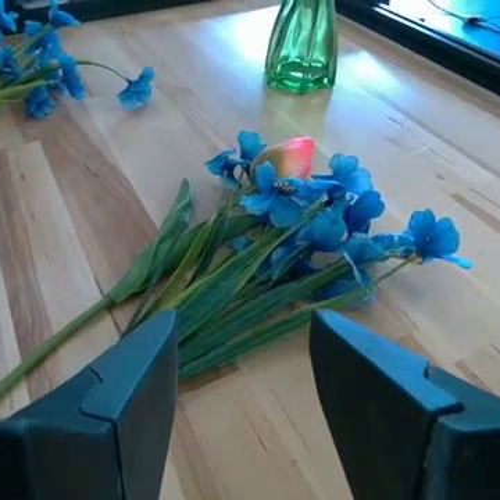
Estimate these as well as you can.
Question: Seen from the camera, does reaching the stem at (50, 345) from its right put the hand between the green vase at (300, 63) and the stem at (50, 345)? Return JSON.
Answer: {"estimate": "yes"}

Question: If this photo were rotated a full 360 degrees, would the stem at (50, 345) end up to the left or right of the green vase at (300, 63)? Return JSON.
Answer: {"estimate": "left"}

Question: Suppose the green vase at (300, 63) and the stem at (50, 345) were aligned directly in front of the lens, one behind the other. Which would be hidden, the green vase at (300, 63) or the stem at (50, 345)? Return JSON.
Answer: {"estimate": "the green vase"}

